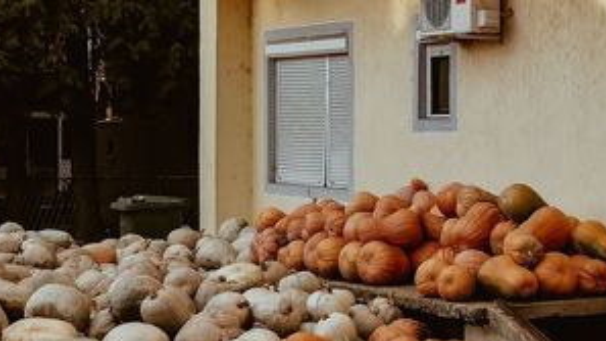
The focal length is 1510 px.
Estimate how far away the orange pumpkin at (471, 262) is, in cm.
1028.5
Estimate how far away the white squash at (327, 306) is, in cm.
1038.3
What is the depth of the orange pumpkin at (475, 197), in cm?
1103.1
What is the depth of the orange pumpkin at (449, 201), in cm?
1125.8
